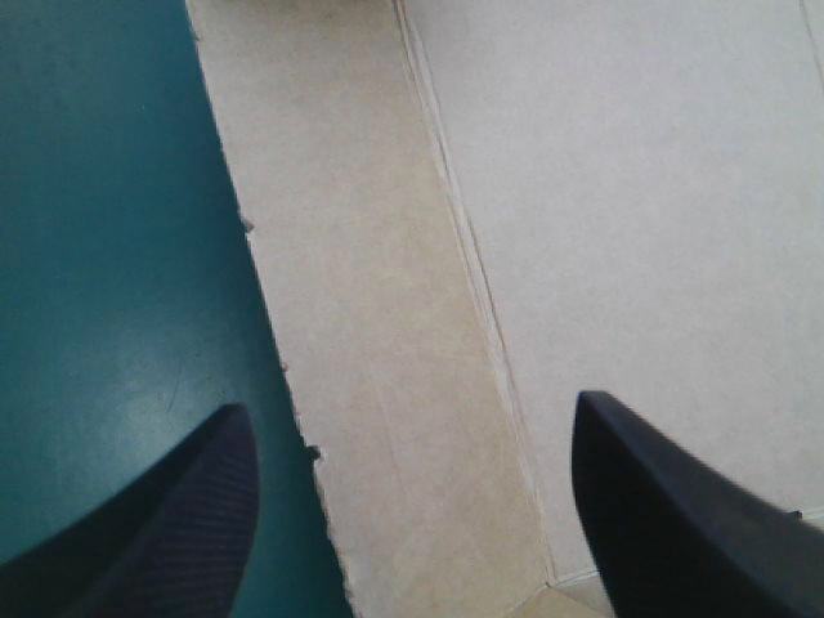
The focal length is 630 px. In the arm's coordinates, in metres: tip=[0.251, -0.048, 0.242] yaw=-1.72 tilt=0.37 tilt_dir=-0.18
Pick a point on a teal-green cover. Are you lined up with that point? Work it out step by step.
Teal-green cover: at (103, 256)
Spot straight below the gripper: (407, 357)
Gap right in the image: about -0.137 m
Gap up in the image: about 0.046 m
Image right, in the arm's axes = (cos(yaw), sin(yaw)) = (cos(-1.72), sin(-1.72)) = (-0.149, -0.989)
Image up, in the arm's axes = (-sin(yaw), cos(yaw)) = (0.989, -0.149)
Move = gap right * image right + gap up * image up = -0.137 * (-0.149, -0.989) + 0.046 * (0.989, -0.149) = (0.066, 0.129) m
New position = tip + move = (0.251, -0.048) + (0.066, 0.129) = (0.317, 0.081) m
Distance to move = sqrt(0.066^2 + 0.129^2) = 0.145 m
Lined up (within 0.02 m)? 0.145 >= 0.02, so no
